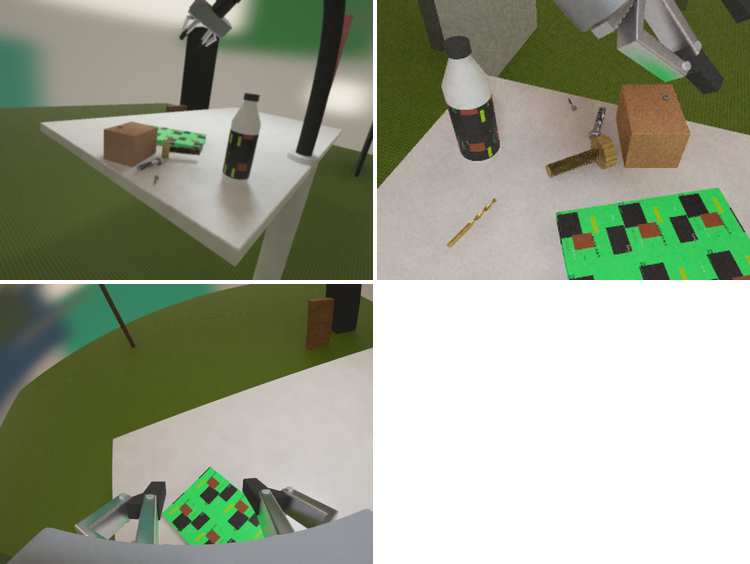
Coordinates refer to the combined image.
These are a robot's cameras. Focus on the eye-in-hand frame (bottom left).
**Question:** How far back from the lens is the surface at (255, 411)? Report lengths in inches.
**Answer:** 20.1 inches

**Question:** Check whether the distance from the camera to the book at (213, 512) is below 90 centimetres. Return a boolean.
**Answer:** true

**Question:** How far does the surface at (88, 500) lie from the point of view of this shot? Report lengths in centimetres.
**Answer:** 136.1 centimetres

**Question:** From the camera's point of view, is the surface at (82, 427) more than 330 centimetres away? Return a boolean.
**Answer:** false

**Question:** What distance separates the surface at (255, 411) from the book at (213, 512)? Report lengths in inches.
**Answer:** 11.5 inches

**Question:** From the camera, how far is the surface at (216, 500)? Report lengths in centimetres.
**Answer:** 38.4 centimetres

